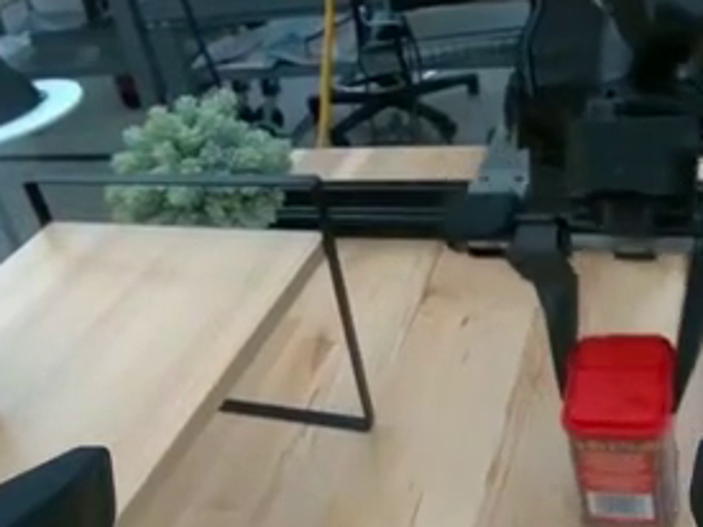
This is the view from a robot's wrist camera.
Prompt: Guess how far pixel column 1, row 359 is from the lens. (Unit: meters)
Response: approximately 0.408 meters

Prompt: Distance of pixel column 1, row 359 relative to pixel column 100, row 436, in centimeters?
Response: approximately 9.8 centimeters

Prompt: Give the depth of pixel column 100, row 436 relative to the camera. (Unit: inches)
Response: approximately 13.5 inches

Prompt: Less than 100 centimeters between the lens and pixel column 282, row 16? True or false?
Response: false

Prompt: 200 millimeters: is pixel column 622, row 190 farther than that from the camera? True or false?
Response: true

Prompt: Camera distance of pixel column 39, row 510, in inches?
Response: approximately 3.3 inches

